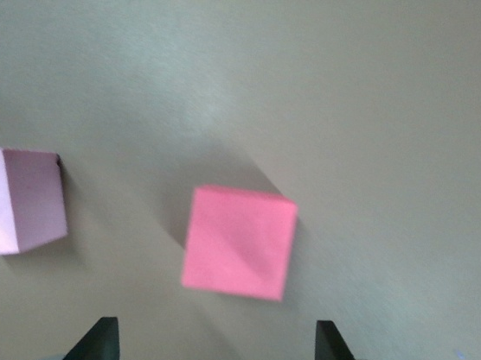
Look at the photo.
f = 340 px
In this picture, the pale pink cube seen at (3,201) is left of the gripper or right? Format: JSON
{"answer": "left"}

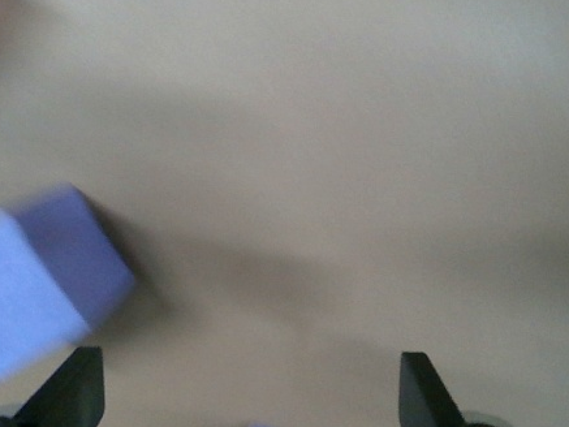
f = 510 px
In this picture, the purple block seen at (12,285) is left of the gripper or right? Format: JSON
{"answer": "left"}

